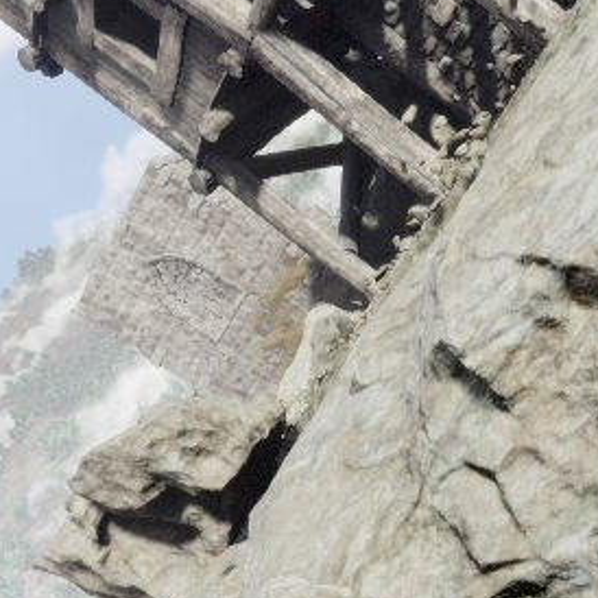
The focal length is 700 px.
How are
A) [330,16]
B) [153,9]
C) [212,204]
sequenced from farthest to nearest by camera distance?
1. [212,204]
2. [330,16]
3. [153,9]

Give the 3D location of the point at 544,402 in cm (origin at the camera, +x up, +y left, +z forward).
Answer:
(-66, -157, 422)

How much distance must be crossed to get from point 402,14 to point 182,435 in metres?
6.49

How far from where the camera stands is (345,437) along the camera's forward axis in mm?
6001

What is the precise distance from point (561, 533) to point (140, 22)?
34.7 feet

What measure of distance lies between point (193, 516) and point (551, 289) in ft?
18.1

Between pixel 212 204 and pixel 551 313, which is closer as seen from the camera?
pixel 551 313

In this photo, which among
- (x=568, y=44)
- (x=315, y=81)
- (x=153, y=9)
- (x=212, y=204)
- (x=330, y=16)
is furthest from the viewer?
(x=212, y=204)

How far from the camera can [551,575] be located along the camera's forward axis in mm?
3954

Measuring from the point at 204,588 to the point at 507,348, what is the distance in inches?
177

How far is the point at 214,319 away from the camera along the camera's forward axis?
28301mm

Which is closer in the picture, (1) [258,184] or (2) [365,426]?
(2) [365,426]

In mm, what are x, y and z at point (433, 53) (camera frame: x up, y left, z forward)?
(3547, -1984, 9990)

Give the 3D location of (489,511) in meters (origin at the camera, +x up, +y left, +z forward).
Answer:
(-1.38, -1.24, 4.32)

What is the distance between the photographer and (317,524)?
5742mm

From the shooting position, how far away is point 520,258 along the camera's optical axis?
14.6 ft

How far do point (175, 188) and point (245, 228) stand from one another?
242 centimetres

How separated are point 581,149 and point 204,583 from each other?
5.69 metres

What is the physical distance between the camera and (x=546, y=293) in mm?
4227

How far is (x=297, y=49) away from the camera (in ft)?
28.5

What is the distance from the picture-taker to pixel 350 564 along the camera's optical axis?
5.19m

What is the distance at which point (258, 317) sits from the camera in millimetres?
23292

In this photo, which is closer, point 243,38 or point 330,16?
point 243,38
